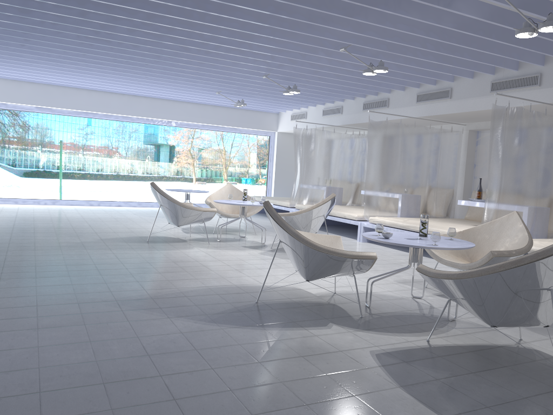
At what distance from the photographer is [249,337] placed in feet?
9.13

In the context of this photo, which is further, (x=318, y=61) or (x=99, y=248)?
(x=318, y=61)

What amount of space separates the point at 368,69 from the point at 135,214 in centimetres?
541

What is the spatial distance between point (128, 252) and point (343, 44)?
3.46 meters

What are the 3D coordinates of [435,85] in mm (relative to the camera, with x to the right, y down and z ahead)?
(2438, -1875, 7343)

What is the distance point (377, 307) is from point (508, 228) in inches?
61.7

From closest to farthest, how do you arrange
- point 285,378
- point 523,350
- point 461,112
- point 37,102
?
point 285,378 → point 523,350 → point 461,112 → point 37,102

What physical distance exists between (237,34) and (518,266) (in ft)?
13.7

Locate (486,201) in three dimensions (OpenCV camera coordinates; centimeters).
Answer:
(236, -7, 538)

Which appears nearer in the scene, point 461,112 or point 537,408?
point 537,408

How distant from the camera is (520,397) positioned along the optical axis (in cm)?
222

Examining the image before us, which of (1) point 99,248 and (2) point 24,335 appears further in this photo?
(1) point 99,248

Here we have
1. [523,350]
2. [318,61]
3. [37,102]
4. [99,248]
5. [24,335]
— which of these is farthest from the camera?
[37,102]

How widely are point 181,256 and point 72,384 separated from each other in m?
3.10

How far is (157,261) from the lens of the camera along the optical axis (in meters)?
4.85

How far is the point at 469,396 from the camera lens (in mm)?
2194

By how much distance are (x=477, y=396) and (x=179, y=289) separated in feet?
7.65

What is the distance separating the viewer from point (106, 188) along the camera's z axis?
1202 centimetres

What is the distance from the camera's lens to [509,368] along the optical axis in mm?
2560

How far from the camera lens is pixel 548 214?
5.80m

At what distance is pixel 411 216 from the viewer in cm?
772

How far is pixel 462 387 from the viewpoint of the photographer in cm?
228

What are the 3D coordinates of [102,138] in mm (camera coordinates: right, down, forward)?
(-4303, -1720, 11869)
